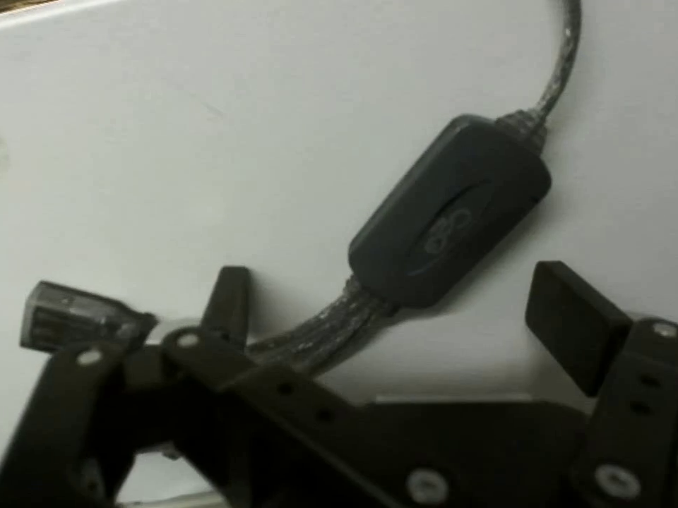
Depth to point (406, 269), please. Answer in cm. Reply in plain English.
Point (406, 269) is at a depth of 15.1 cm.

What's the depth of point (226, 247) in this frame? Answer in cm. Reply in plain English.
The camera is separated from point (226, 247) by 15.5 cm.

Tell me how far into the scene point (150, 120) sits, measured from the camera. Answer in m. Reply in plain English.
From where the picture was taken, point (150, 120) is about 0.135 m away.

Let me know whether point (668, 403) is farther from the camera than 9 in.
Nope

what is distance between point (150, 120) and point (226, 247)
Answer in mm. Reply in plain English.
The distance from point (150, 120) to point (226, 247) is 42 mm.

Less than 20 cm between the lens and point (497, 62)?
Yep

